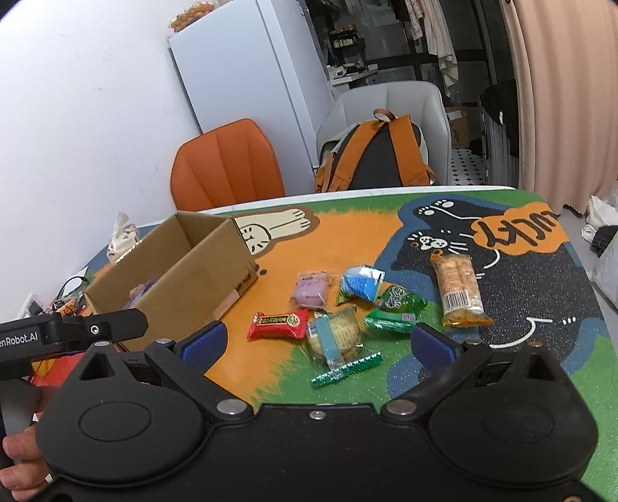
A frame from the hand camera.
Q: Pixel [283, 298] or pixel [481, 357]: which one is nearer the camera?
A: pixel [481, 357]
Q: What's the camera depth reading for pixel [309, 226]? Give it in mm. Number only.
A: 485
Q: I'd like the distance from the camera to pixel [257, 351]. Give it in mm. Number only.
A: 296
Q: Please report the distance between the lens and pixel [354, 114]. Give it in mm. Number only.
A: 887
Q: What depth would a depth sensor at the camera report for pixel [263, 25]? Give it in mm. Number only.
A: 852
Q: Distance of pixel [329, 324] from the lens? Give it in mm. Number only.
A: 273
